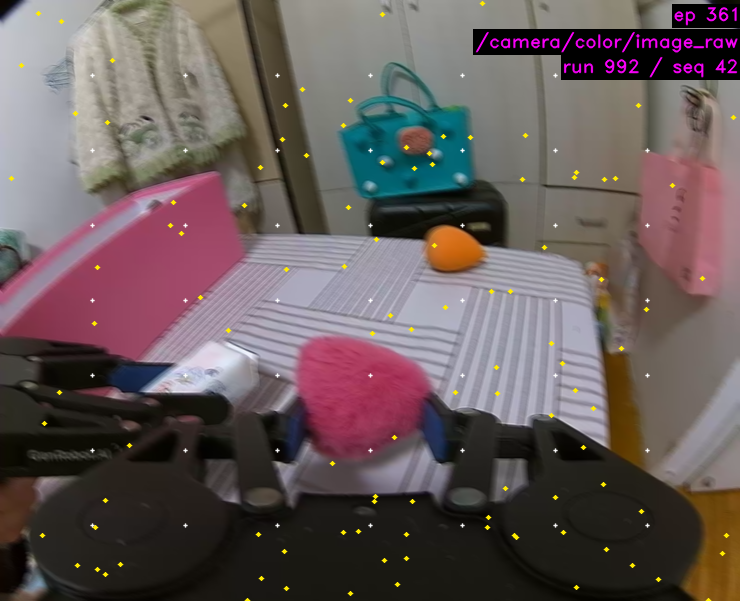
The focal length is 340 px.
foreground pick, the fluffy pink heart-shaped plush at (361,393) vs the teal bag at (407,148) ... the fluffy pink heart-shaped plush
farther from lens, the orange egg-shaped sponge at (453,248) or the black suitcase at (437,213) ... the black suitcase
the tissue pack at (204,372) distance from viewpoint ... 17.6 cm
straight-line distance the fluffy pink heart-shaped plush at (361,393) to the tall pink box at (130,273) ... 24.9 cm
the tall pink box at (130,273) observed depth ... 24.9 cm
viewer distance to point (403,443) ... 17.8 cm
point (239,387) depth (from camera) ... 18.0 cm
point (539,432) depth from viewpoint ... 8.1 cm
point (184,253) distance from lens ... 30.7 cm
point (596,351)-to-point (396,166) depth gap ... 58.2 cm
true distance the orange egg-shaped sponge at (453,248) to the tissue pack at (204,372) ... 21.8 cm
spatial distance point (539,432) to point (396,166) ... 81.3 cm
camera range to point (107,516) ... 4.0 cm
